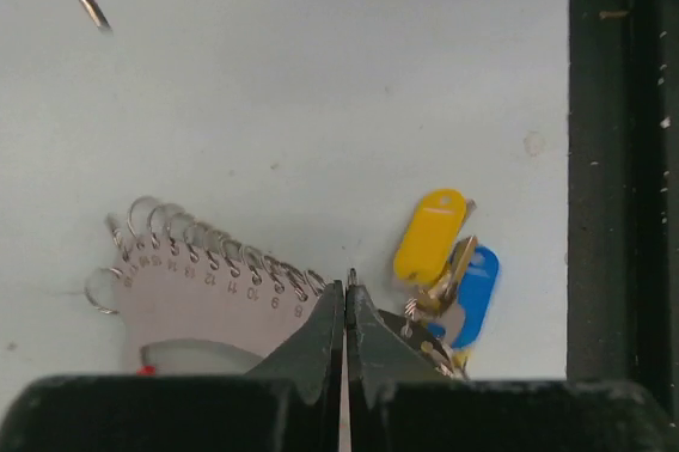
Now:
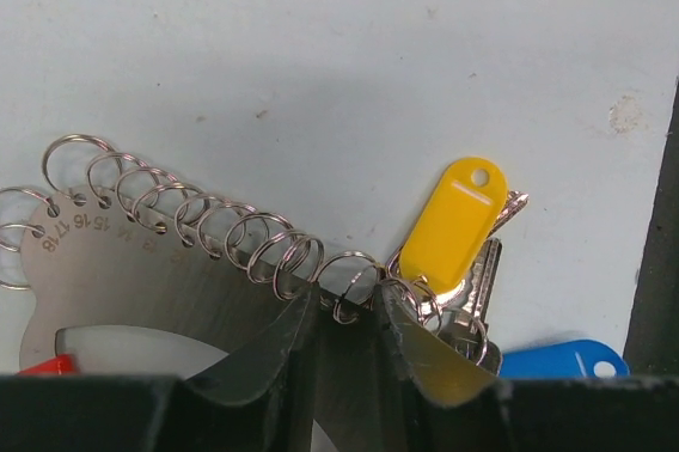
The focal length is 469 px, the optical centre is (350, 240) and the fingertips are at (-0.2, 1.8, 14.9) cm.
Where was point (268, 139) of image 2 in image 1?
[280, 184]
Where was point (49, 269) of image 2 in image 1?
[130, 301]
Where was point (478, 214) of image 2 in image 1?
[446, 224]
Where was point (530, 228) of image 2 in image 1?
[482, 230]
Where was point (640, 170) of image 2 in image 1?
[551, 179]
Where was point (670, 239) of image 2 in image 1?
[594, 236]
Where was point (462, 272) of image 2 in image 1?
[441, 264]
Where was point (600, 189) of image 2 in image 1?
[526, 196]
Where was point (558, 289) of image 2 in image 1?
[508, 274]
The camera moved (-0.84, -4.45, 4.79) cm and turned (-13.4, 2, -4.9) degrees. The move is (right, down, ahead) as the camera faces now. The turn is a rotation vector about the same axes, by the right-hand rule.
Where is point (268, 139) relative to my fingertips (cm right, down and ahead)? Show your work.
In image 1: (280, 184)
Lens distortion: small
With the camera's turn undone = (280, 184) rotated by (13.4, -2, 4.9) degrees = (269, 60)
Disparity in y = 60 − 139 = -79 px
Pixels from centre = 60 − 240 = -180 px
Depth = (focal length × move down − pixels from centre × move ahead) / disparity = (469 × (-4.45) − (-180) × 4.79) / (-79) = (-2087.05 − (-862.2)) / (-79) = -1224.85 / (-79) = 15.5 cm
Right of the camera = (x − centre x) × depth / focal length = (268 − 350) × 15.5 / 469 = -2.7 cm
Down from the camera = (y − centre y) × depth / focal length = (139 − 240) × 15.5 / 469 = -3.3 cm
From the fingertips = (right, down, depth) − fingertips = (-2.7, -3.3, 15.5) − (-0.2, 1.8, 14.9) = (-2.5, -5.1, 0.6) cm
Between the fingers? no
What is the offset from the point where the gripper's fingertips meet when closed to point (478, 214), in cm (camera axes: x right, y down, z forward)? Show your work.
In image 1: (446, 224)
Lens distortion: small
With the camera's turn undone = (446, 224) rotated by (13.4, -2, 4.9) degrees = (438, 120)
Disparity in y = 120 − 214 = -94 px
Pixels from centre = 120 − 240 = -120 px
Depth = (focal length × move down − pixels from centre × move ahead) / disparity = (469 × (-4.45) − (-120) × 4.79) / (-94) = (-2087.05 − (-574.8)) / (-94) = -1512.25 / (-94) = 16.1 cm
Right of the camera = (x − centre x) × depth / focal length = (478 − 350) × 16.1 / 469 = 4.4 cm
Down from the camera = (y − centre y) × depth / focal length = (214 − 240) × 16.1 / 469 = -0.9 cm
From the fingertips = (right, down, depth) − fingertips = (4.4, -0.9, 16.1) − (-0.2, 1.8, 14.9) = (4.6, -2.7, 1.2) cm
Between the fingers? no
